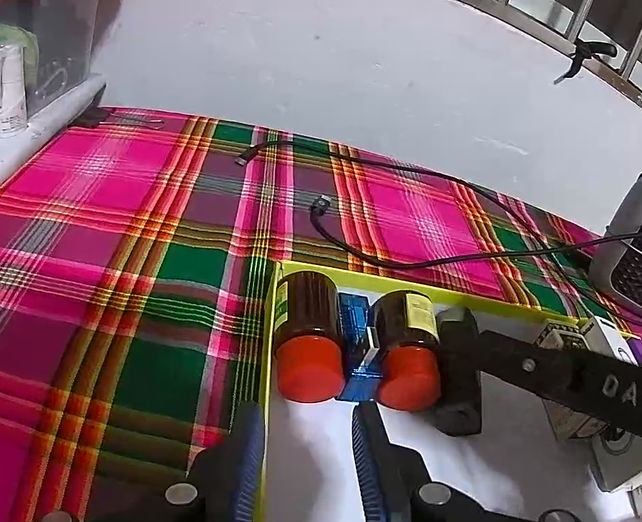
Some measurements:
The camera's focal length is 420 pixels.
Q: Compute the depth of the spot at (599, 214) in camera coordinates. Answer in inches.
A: Roughly 27.6 inches from the viewpoint.
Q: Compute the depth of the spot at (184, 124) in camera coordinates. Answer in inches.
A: Roughly 15.2 inches from the viewpoint.
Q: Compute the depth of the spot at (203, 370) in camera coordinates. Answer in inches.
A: Roughly 7.2 inches from the viewpoint.
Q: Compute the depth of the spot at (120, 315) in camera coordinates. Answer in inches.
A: Roughly 7.6 inches from the viewpoint.
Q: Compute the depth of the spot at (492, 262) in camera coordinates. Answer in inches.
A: Roughly 13.1 inches from the viewpoint.
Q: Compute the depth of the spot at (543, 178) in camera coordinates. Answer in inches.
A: Roughly 25.6 inches from the viewpoint.
